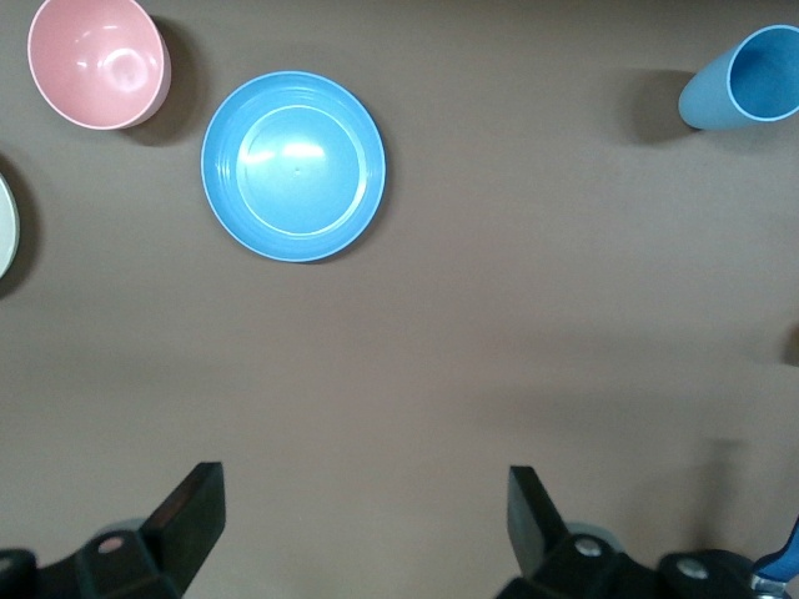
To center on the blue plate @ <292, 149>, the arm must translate left.
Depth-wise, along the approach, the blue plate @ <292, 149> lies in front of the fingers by 38.7 cm.
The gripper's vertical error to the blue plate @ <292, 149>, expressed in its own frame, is 18.3 cm up.
